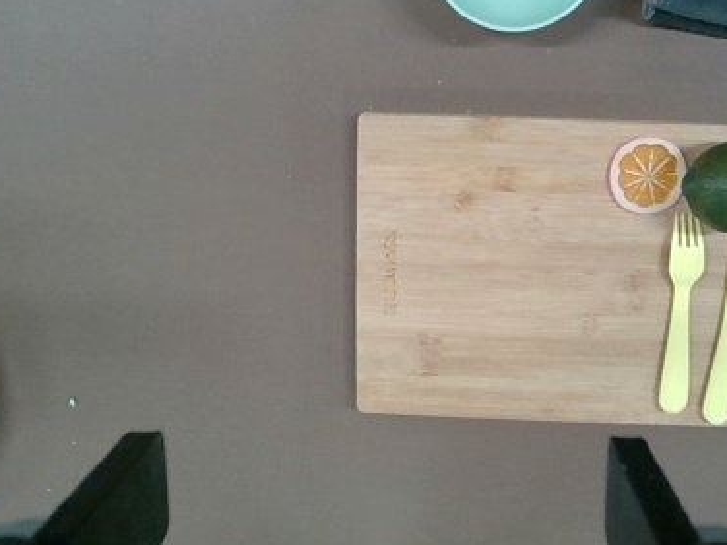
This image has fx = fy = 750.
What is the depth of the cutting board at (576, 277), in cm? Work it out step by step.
Physical span: about 23.7 cm
Endpoints: (572, 421), (582, 121)
Apparent span = sqrt((582 - 572)^2 + (421 - 121)^2) = 300 px
Distance = focal length * physical span / apparent span = 750 * 23.7 / 300 = 59.2 cm
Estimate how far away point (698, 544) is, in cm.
11.3
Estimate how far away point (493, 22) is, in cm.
50.6
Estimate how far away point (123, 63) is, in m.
0.564
